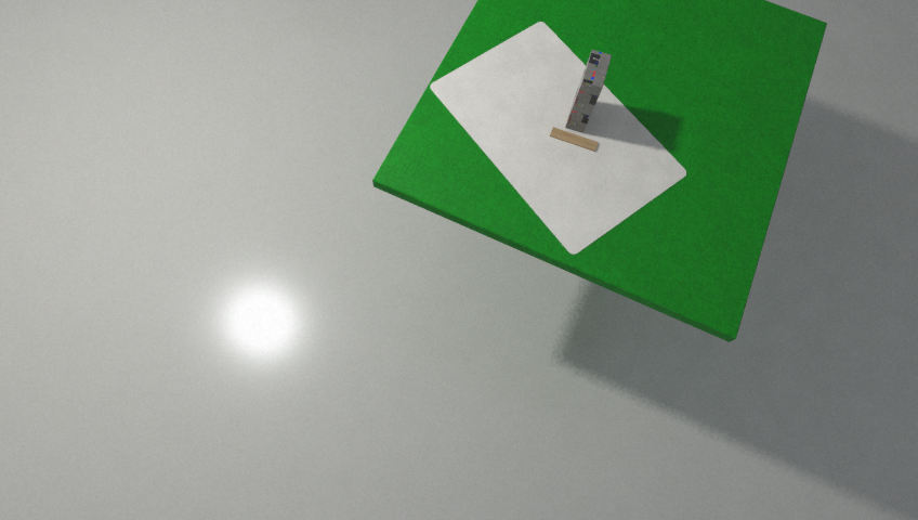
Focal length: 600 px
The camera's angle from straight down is 21°.
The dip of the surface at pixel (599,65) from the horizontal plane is 0°.
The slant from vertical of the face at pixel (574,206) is 90°.
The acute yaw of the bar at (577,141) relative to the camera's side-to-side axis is 20°.
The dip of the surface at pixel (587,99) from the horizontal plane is 90°.
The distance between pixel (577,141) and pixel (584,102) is 0.091 m.
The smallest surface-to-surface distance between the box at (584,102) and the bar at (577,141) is 0.009 m.
